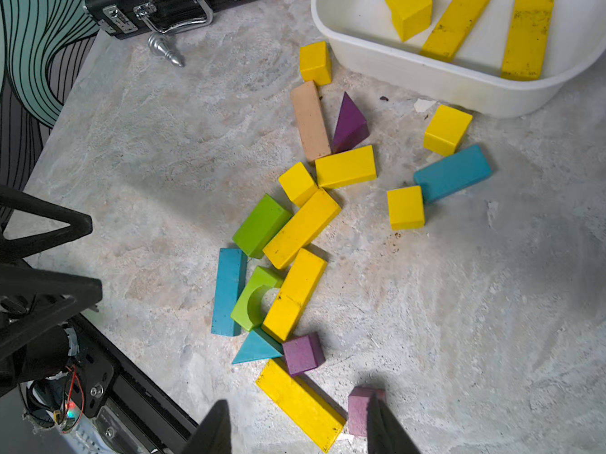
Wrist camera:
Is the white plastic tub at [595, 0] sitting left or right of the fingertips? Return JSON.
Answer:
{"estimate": "right"}
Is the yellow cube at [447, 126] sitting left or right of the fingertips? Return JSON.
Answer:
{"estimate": "right"}
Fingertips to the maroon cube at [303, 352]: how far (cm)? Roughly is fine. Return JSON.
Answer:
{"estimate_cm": 20}
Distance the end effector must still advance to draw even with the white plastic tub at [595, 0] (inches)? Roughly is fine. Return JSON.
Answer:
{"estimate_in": 11}
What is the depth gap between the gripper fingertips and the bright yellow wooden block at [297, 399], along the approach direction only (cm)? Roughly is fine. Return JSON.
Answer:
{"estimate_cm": 14}
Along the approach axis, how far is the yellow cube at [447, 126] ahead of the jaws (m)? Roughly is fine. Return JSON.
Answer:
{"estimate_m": 0.23}
